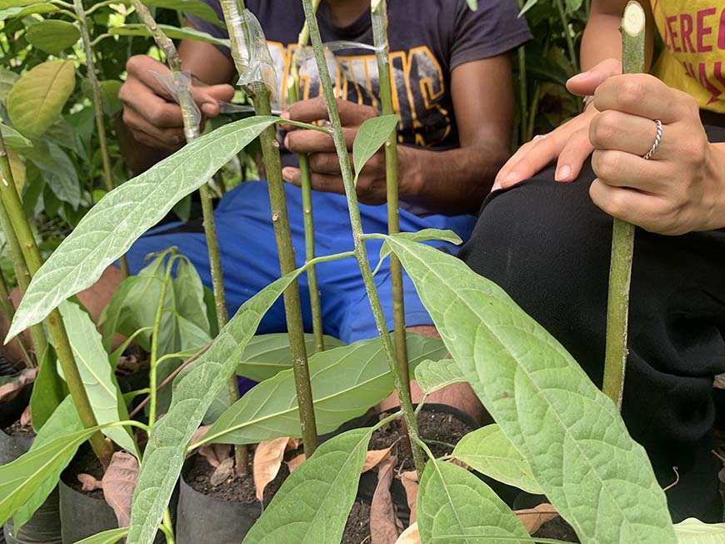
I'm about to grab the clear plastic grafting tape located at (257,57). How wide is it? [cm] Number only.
2.3

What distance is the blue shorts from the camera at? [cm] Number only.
141.2

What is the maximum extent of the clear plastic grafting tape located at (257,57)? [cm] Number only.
5.8

